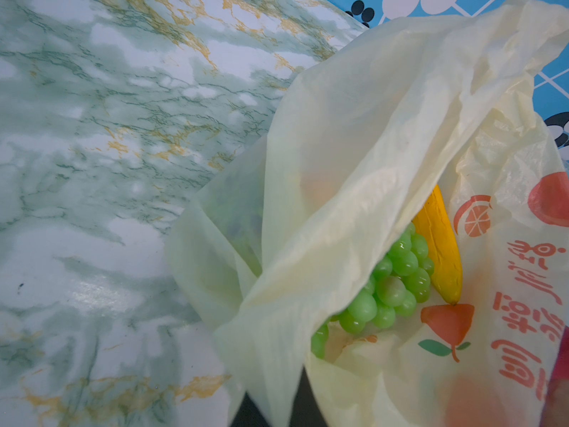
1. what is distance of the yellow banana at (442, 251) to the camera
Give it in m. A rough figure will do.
About 0.23 meters.
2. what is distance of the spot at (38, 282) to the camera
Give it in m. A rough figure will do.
About 0.13 meters.
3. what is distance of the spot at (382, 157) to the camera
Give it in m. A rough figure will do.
About 0.08 meters.
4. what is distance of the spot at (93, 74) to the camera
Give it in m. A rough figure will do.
About 0.17 meters.
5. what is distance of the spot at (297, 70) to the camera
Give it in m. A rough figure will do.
About 0.27 meters.
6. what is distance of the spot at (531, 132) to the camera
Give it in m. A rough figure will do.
About 0.23 meters.
